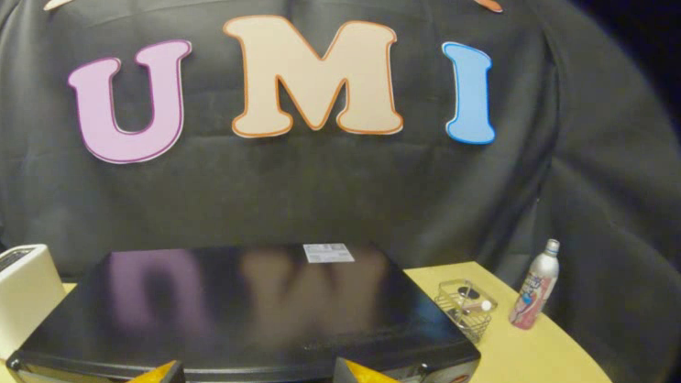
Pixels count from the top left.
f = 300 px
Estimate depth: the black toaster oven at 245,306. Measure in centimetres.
Approx. 19.5 cm.
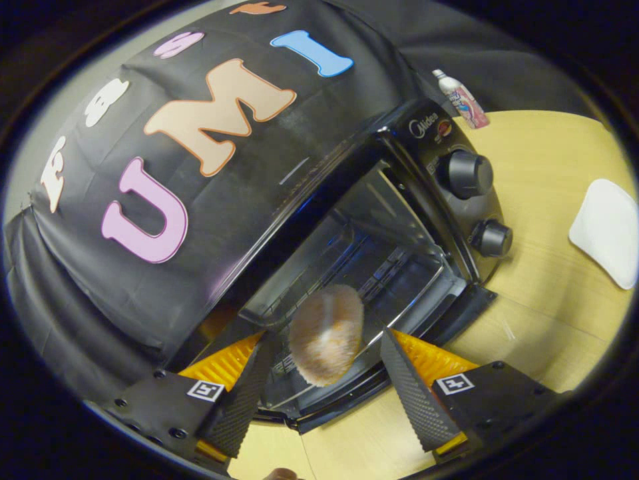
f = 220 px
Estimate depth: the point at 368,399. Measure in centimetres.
Approx. 16.2 cm.
